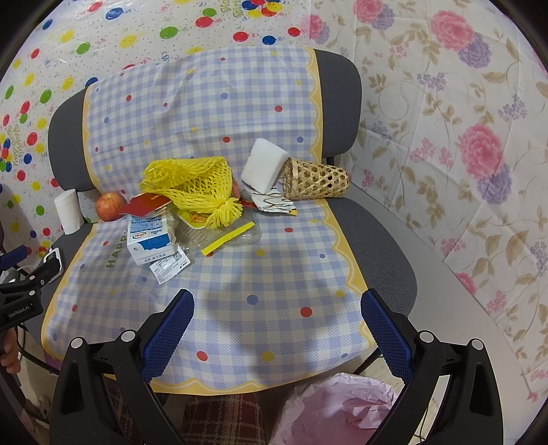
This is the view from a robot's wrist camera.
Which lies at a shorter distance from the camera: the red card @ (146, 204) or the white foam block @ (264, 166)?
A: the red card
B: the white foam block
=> A: the red card
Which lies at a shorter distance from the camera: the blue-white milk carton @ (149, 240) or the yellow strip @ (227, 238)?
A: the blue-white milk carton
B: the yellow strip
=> A: the blue-white milk carton
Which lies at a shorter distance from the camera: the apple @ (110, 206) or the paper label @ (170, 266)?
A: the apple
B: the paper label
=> B: the paper label
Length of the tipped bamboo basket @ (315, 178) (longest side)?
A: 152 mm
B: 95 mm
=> A: 152 mm
